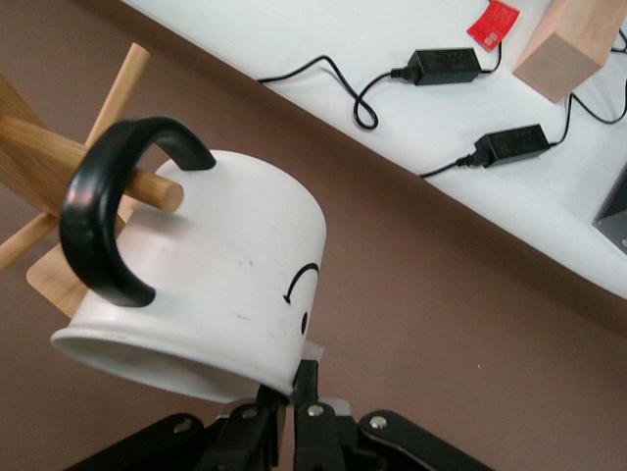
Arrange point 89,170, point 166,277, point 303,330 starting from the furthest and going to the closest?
point 303,330, point 166,277, point 89,170

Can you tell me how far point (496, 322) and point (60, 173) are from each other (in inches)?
19.91

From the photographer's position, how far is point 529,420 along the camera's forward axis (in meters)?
0.472

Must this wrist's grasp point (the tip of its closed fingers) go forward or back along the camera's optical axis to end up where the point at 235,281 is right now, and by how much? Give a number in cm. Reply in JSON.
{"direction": "back", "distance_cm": 3.4}

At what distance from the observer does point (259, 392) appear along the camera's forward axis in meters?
0.134

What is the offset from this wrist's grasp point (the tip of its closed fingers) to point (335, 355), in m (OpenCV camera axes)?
(0.032, 0.073, 0.277)

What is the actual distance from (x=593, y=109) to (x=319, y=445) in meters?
0.794

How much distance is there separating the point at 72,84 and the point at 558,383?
727mm

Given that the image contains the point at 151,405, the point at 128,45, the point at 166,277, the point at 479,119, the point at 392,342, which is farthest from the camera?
the point at 479,119

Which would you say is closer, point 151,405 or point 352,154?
point 151,405

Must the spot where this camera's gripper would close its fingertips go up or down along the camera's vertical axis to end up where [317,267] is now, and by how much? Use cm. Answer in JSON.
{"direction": "up", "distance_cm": 5.0}

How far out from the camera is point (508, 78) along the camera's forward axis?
2.082ft

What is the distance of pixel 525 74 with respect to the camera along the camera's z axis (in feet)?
2.056

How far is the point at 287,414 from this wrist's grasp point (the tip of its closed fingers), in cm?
24.4

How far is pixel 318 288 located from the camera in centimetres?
45.9

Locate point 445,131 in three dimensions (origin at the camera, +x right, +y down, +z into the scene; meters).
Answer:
(0.196, -0.164, 0.575)

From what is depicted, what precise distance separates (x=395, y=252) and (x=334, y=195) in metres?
0.108

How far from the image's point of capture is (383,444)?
0.329 ft

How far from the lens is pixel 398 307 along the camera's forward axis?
474mm

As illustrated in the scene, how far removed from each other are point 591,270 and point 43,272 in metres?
0.717

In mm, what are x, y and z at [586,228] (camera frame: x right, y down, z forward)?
(420, -18, 585)

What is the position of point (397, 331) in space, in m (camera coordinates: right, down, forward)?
(0.099, 0.112, 0.466)

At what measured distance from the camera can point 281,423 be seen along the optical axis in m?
0.144

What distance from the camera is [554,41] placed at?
0.565 meters

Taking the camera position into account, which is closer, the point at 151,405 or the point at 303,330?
the point at 303,330

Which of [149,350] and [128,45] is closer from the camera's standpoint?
[149,350]

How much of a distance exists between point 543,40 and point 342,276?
489 millimetres
